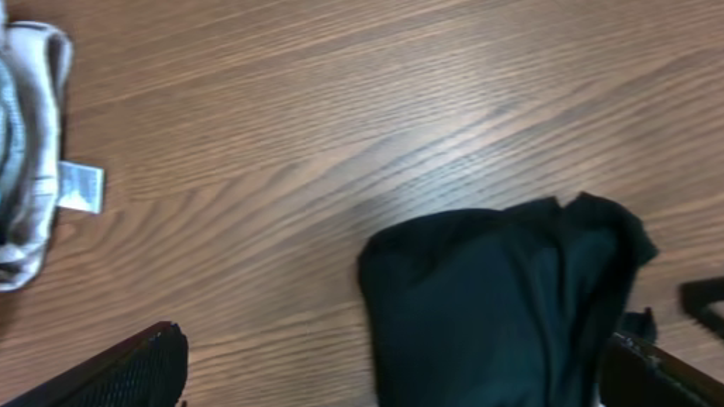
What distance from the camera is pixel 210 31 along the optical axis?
38.9cm

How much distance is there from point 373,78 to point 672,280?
0.295m

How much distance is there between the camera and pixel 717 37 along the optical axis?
14.15 inches

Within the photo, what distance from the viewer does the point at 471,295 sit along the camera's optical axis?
1.030 feet

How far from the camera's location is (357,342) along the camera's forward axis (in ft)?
1.206

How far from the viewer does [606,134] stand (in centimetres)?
36.2

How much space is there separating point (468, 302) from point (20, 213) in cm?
33.6

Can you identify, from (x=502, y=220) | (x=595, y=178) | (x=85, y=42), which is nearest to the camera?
(x=502, y=220)

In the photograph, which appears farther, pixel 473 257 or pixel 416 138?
pixel 416 138

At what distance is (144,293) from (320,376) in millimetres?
155

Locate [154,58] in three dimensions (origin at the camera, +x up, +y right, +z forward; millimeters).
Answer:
(122, -173, 391)

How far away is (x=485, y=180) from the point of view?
0.367 m

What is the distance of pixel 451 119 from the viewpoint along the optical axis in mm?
371

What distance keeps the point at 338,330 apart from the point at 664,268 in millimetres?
267

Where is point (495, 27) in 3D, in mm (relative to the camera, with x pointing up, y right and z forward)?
(148, 112, 373)

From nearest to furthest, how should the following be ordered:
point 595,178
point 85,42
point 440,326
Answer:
1. point 440,326
2. point 595,178
3. point 85,42

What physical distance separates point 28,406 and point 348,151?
320 millimetres

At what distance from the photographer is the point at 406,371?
317 mm

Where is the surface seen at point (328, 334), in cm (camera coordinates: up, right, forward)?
(-10.4, -2.5, 36.9)

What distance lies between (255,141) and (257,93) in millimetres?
40

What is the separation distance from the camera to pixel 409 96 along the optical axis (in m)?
0.375

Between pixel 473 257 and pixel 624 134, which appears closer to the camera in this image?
pixel 473 257
